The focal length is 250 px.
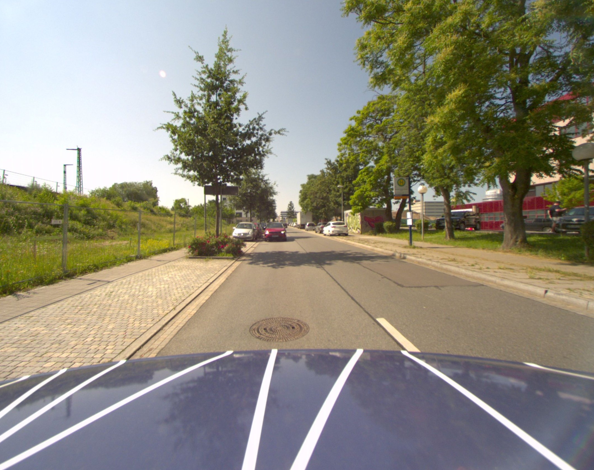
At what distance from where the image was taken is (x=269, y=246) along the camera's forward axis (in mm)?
17680

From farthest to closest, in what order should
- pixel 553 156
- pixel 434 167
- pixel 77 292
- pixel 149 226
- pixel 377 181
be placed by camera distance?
1. pixel 149 226
2. pixel 377 181
3. pixel 434 167
4. pixel 553 156
5. pixel 77 292

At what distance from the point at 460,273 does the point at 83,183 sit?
64.8m

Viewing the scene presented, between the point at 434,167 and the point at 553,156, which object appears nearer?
the point at 553,156

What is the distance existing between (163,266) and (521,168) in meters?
12.6

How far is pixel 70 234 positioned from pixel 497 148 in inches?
978

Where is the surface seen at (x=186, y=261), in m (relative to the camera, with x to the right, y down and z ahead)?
(-4.70, 1.10, 10.30)

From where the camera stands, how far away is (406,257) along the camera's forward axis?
10.2m

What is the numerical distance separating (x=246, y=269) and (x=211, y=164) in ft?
17.0

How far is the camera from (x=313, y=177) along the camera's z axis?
53.1 metres

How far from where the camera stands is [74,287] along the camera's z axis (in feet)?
19.8

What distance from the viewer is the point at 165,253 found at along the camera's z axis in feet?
39.9

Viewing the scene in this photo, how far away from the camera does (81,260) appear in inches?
313

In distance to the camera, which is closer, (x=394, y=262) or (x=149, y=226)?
(x=394, y=262)

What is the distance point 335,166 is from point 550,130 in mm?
35048

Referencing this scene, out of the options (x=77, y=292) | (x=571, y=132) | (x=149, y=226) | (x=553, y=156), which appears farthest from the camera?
(x=149, y=226)

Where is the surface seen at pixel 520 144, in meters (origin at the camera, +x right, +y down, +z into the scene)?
(7.09, -2.91, 8.65)

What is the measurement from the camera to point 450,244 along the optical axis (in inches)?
568

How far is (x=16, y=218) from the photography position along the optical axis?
1436cm

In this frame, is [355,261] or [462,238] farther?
[462,238]

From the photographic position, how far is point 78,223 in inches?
722

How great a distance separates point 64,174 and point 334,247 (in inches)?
3190

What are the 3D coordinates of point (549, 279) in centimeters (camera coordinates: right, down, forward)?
(602, 105, 673)
